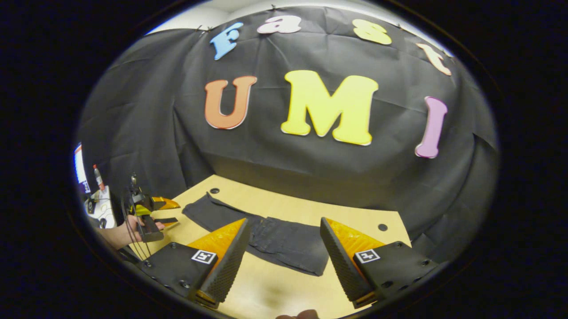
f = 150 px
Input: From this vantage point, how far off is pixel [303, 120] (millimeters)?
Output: 512mm
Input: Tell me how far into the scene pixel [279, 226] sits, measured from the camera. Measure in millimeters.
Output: 492mm
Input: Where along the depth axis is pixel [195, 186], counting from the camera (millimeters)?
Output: 690mm
